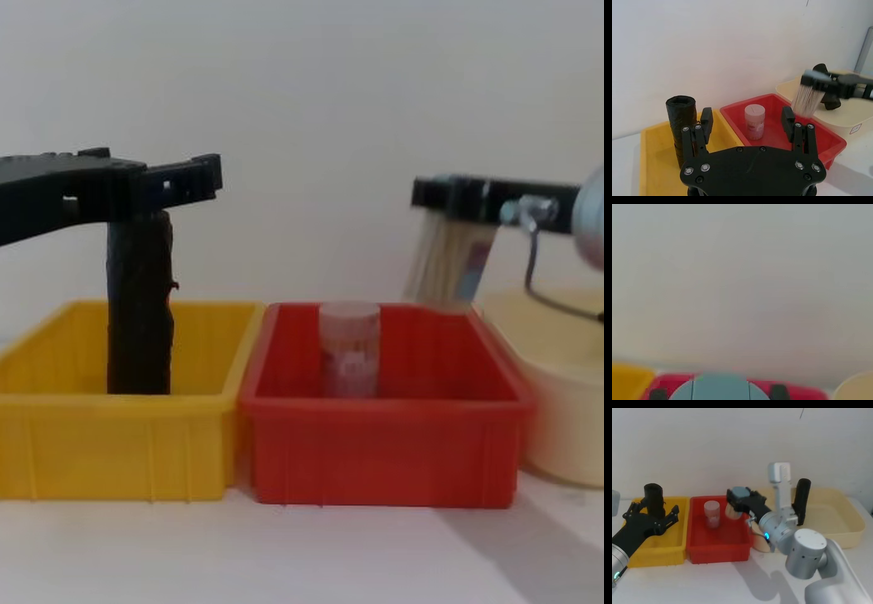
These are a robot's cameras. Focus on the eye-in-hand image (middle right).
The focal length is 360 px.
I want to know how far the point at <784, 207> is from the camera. 14.0 in
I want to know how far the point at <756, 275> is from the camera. 15.9 in
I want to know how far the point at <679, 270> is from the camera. 17.0 in
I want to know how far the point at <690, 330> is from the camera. 18.7 in
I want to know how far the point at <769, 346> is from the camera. 17.8 in
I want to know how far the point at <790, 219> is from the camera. 14.1 in
